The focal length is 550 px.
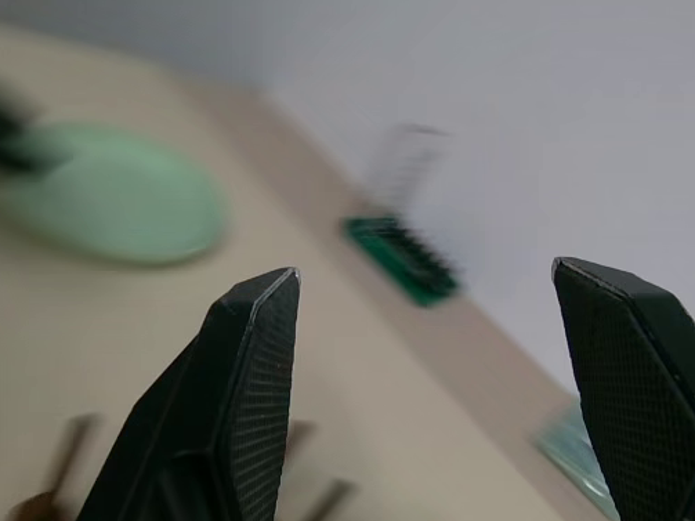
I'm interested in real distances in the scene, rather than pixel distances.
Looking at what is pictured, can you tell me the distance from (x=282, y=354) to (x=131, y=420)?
0.03 metres

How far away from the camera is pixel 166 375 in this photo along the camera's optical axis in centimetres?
7.0

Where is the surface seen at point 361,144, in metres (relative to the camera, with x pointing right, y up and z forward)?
(0.021, 0.171, 0.802)

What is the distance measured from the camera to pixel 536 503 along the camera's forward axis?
0.45 meters

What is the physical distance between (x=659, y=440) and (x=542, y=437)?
1.704ft

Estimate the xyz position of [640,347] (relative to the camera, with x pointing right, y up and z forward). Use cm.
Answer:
(3.8, -1.1, 6.8)

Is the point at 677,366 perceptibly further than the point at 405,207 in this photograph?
No

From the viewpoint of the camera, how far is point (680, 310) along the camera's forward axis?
7.1 centimetres

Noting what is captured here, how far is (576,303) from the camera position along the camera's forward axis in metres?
0.09

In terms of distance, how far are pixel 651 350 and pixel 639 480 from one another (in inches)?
0.71

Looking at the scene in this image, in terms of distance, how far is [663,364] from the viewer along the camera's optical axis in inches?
2.54

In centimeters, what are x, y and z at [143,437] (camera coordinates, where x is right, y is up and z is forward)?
(-2.3, -2.0, 6.3)

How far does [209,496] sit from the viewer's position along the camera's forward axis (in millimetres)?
63

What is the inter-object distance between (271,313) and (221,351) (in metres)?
0.01

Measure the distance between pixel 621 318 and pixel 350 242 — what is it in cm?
61.2

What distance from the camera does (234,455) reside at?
0.06 metres

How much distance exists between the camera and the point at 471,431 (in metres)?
0.49

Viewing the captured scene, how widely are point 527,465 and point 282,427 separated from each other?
46.6cm

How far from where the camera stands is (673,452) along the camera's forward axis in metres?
0.06

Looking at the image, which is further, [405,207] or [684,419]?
[405,207]
